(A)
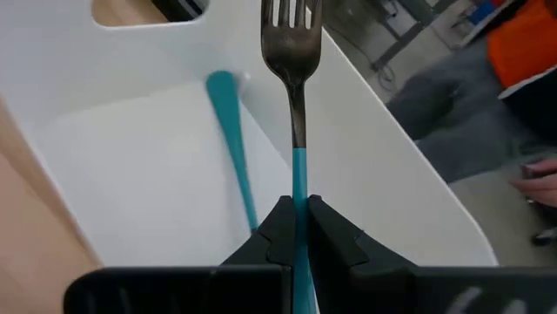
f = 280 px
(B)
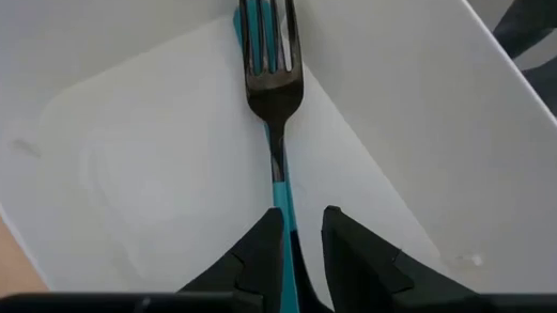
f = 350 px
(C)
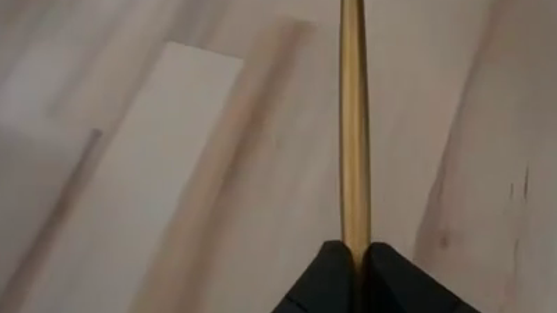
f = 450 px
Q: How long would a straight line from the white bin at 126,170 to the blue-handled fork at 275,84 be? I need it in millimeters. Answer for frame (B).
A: 71 mm.
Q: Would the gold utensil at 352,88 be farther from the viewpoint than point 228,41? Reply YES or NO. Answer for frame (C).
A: NO.
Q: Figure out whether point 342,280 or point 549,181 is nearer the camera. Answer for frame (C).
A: Point 342,280.
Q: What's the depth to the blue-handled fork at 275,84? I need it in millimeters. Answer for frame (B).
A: 143 mm.
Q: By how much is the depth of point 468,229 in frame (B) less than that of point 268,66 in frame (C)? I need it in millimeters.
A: 58 mm.
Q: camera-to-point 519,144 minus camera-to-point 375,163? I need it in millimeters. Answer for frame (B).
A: -57 mm.
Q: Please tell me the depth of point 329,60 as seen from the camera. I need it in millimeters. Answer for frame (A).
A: 143 mm.
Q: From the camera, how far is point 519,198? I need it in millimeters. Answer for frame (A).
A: 2687 mm.
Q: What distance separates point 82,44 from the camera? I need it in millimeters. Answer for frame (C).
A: 228 mm.
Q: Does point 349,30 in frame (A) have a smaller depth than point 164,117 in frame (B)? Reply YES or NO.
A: NO.
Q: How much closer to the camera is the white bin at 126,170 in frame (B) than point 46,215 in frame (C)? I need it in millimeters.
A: 53 mm.
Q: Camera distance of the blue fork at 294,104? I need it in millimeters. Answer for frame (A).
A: 108 mm.
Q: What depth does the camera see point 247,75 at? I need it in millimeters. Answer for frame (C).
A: 200 mm.
